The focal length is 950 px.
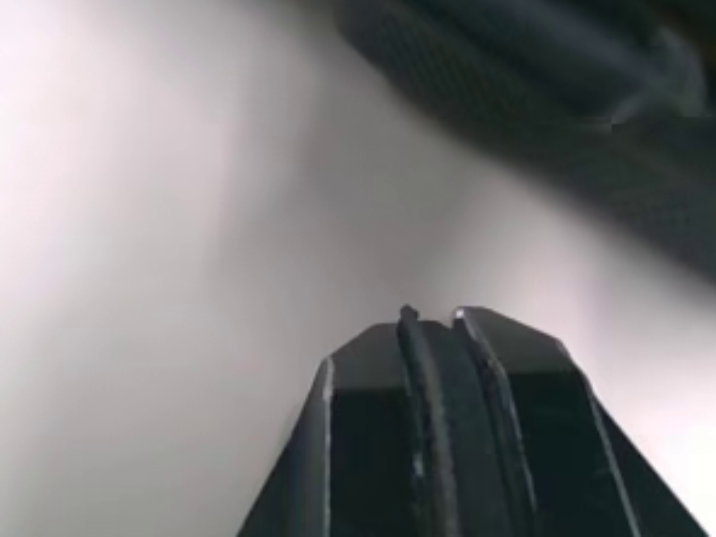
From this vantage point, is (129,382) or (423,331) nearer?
(423,331)

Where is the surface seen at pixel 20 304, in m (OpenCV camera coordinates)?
(-0.038, 0.004, 0.107)

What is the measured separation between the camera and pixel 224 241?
4.28 inches

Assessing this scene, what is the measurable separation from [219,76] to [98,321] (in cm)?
3.4

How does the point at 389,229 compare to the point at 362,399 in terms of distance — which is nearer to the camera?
the point at 362,399

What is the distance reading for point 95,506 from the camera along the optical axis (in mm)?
96

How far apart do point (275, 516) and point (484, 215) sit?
0.172 feet

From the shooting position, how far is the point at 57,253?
109 millimetres

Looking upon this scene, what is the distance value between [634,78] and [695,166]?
0.01 metres

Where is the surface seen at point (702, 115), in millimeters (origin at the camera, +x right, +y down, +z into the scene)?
(29, -13, 79)

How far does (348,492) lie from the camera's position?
0.06m

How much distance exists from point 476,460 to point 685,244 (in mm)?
43

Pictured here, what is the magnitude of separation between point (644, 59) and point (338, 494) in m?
0.04

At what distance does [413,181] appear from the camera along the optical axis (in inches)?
4.36

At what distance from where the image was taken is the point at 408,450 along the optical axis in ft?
0.22

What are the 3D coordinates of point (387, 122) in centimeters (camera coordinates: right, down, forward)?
(0.3, -1.7, 11.4)

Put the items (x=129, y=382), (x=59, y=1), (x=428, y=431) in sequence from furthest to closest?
(x=59, y=1) → (x=129, y=382) → (x=428, y=431)

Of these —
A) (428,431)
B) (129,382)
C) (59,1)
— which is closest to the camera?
(428,431)

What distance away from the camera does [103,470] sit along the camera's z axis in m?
0.10

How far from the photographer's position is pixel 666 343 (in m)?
0.10

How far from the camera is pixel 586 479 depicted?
6.6cm

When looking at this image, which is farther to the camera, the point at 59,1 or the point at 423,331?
the point at 59,1
